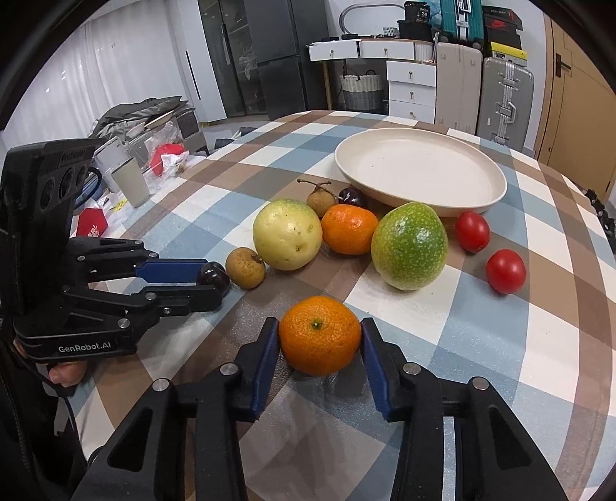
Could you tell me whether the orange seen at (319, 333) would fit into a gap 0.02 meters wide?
No

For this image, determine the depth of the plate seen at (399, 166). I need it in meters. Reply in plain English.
I'd say 0.272 meters.

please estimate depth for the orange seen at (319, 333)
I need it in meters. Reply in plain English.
Roughly 0.105 meters from the viewpoint.

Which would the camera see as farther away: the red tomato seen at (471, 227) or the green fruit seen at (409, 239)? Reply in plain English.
That's the red tomato.

